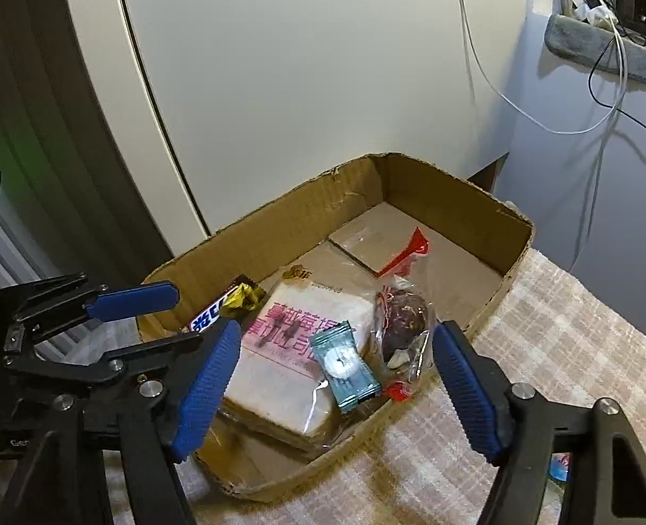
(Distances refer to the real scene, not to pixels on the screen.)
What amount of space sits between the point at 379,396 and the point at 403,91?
34.2cm

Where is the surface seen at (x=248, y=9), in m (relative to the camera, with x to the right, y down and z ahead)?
(-0.063, -0.204, 0.204)

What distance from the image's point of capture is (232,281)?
26.5 centimetres

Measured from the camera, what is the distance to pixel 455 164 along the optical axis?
1.668 feet

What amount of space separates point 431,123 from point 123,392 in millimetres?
458

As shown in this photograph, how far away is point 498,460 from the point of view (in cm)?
6.0

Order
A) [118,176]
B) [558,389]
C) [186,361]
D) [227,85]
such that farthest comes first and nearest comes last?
[118,176] > [227,85] > [558,389] > [186,361]

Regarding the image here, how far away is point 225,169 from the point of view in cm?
28.7

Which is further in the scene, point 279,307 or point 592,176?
point 592,176

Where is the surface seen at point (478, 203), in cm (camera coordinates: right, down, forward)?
(12.5, -4.6, 24.0)

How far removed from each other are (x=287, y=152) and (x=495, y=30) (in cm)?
40.0

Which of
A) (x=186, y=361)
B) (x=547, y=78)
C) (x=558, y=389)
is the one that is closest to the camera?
(x=186, y=361)

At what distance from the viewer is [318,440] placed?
15.7cm

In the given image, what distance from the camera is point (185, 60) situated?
205 mm

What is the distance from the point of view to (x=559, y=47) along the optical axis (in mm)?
365

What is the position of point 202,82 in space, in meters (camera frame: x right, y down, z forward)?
(-0.100, -0.144, 0.225)

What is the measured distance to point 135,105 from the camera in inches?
7.81

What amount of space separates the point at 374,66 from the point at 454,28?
15.6 centimetres

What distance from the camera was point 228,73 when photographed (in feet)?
0.762

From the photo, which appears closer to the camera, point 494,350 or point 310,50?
point 494,350

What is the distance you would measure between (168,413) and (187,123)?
0.240 meters

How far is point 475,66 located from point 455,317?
0.396 meters
